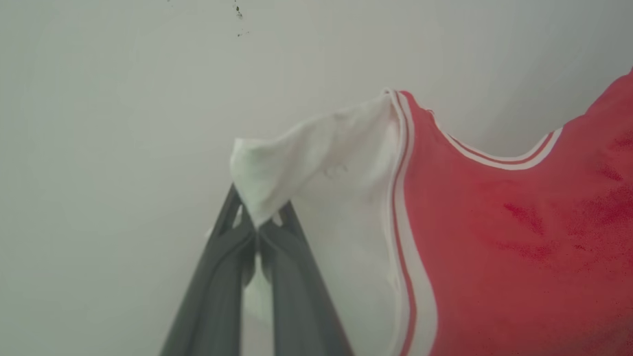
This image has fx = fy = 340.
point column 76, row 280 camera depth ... 32 cm.
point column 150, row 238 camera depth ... 33 cm.
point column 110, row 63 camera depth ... 27 cm.
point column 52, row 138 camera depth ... 27 cm.
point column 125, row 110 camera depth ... 28 cm.
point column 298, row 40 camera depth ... 33 cm.
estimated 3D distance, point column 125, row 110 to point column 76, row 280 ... 19 cm.
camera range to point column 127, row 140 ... 29 cm.
